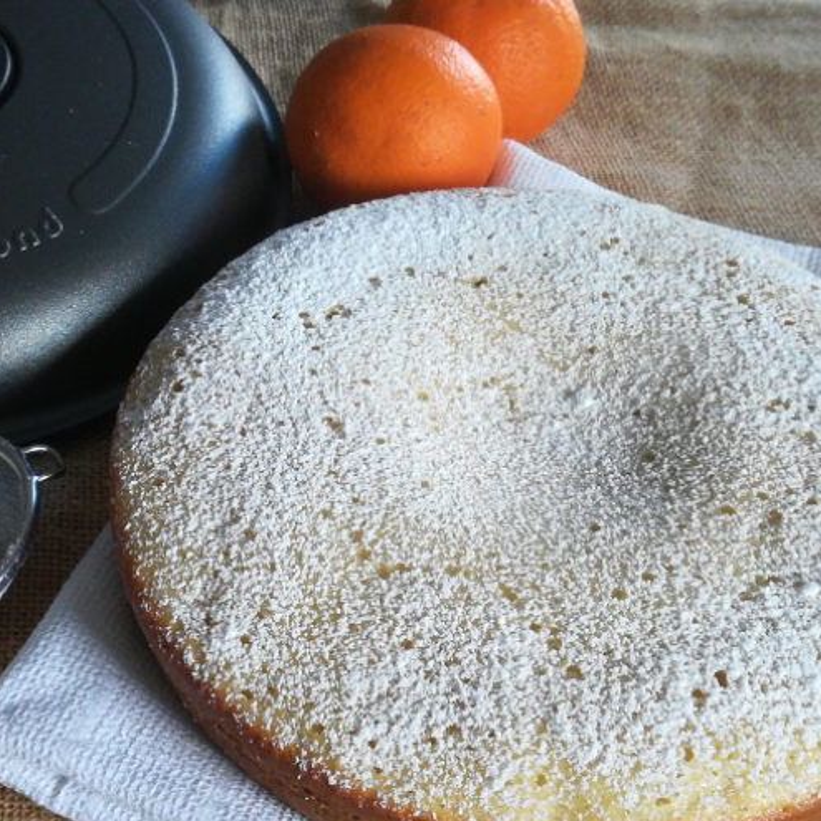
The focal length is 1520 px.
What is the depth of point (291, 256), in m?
0.460
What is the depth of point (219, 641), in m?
0.388
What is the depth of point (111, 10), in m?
0.505
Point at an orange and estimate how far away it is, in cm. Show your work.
Location: (390, 116)
Endpoints: (286, 133), (498, 102)
Apparent span = sqrt((498 - 286)**2 + (133 - 102)**2) = 214 px
True span ~ 7.1 cm
Distance from the camera = focal length * true span / apparent span = 1520 * 7.1 / 214 = 50.4 cm
